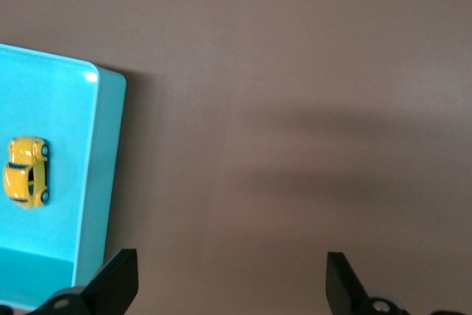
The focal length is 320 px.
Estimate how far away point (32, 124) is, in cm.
47.0
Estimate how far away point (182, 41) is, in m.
0.444
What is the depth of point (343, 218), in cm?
47.5
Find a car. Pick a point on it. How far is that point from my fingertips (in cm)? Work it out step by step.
Where the fingertips would meet: pixel (232, 270), depth ≈ 16.4 cm
Car: pixel (26, 171), depth ≈ 44.6 cm
Ahead = object depth - fingertip depth = 44.6 - 16.4 = 28.2 cm
Right of the fingertips ≈ -30.7 cm
Down from the fingertips ≈ -3.0 cm
Straight-line distance = sqrt(ahead^2 + right^2 + down^2) = sqrt(28.2^2 + (-30.7)^2 + (-3.0)^2) = 41.8 cm
